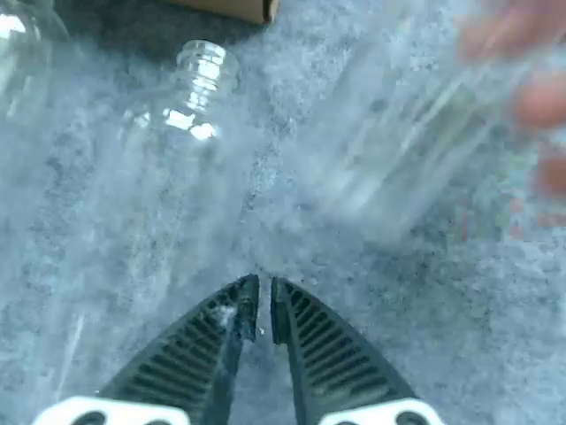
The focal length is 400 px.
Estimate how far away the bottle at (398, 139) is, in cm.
15.1
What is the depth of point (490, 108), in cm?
14.7
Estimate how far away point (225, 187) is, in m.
0.137
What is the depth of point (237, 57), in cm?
14.4
